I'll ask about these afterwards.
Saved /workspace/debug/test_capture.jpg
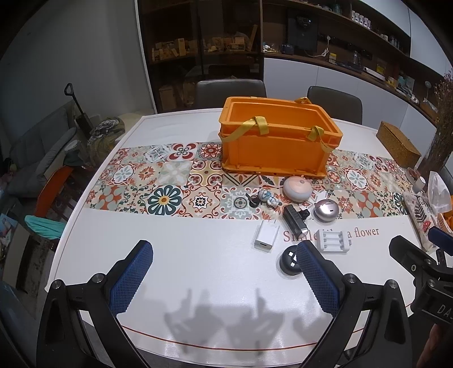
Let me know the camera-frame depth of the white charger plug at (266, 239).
12.3 in

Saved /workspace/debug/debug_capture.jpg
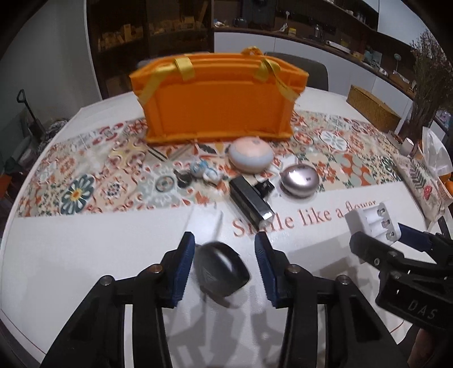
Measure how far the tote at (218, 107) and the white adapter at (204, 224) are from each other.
7.7 in

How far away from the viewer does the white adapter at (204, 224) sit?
7.5 in

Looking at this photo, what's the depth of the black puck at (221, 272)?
4.8 in

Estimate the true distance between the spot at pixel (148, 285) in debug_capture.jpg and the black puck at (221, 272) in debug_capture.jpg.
2.7 in

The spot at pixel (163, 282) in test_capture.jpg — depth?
11.2 in

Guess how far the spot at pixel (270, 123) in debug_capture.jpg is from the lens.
11.9 in

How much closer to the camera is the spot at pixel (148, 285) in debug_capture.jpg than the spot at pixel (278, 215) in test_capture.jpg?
11.9 in

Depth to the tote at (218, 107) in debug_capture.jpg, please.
10.6 in

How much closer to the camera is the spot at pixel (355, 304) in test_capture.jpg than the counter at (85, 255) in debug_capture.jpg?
5.0 in

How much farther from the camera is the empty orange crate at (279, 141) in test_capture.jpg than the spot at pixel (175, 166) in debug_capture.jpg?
3.7 in

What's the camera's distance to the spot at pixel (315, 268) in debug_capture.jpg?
7.0 in

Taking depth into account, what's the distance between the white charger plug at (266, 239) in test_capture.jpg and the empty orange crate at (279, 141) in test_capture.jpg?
8.4 in

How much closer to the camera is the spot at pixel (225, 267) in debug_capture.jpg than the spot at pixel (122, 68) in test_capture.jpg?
41.4 in

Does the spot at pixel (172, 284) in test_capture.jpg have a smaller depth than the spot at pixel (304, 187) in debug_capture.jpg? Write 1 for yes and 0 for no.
0

